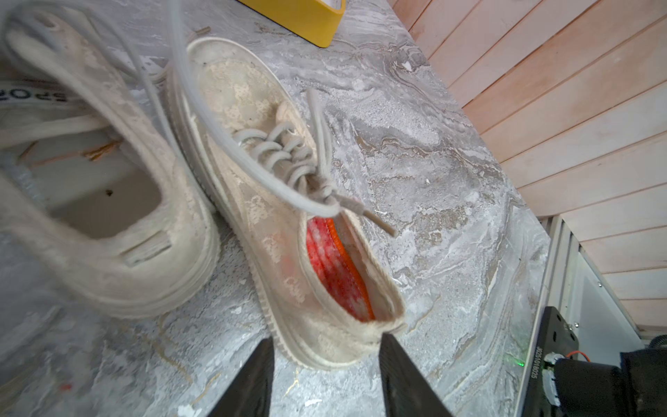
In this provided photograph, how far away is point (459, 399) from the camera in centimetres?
23.3

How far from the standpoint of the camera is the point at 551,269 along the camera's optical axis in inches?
15.29

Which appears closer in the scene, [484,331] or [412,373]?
[412,373]

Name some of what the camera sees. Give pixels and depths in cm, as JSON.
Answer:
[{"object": "beige laced shoe", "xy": [249, 202], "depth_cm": 14.0}, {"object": "red-orange insole", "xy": [332, 267], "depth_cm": 14.7}]

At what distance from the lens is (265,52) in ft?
0.809

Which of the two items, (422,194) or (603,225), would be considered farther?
(603,225)

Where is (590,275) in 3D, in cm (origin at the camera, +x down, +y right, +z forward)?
(11.0, 50.1, 44.3)

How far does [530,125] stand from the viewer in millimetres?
427

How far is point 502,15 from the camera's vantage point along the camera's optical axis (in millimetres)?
380

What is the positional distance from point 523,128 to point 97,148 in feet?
1.957

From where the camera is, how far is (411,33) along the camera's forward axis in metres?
0.464

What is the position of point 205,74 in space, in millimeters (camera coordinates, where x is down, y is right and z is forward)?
(-85, -80, 154)

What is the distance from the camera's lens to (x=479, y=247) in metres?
0.318

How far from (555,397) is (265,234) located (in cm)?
38.8

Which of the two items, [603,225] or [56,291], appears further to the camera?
[603,225]

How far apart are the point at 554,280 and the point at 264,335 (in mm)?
471

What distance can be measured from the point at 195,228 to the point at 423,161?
28.9cm

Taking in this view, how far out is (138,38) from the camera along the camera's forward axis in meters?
0.192
